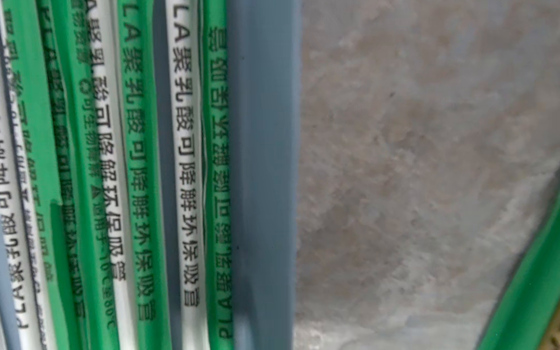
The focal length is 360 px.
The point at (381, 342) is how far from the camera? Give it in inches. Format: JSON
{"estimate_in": 5.0}
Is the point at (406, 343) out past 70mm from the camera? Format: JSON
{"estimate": true}
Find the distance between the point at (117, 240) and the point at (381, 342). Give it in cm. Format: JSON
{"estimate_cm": 9.3}
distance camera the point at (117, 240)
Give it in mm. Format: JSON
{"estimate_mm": 109}
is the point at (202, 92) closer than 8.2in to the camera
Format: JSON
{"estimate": true}
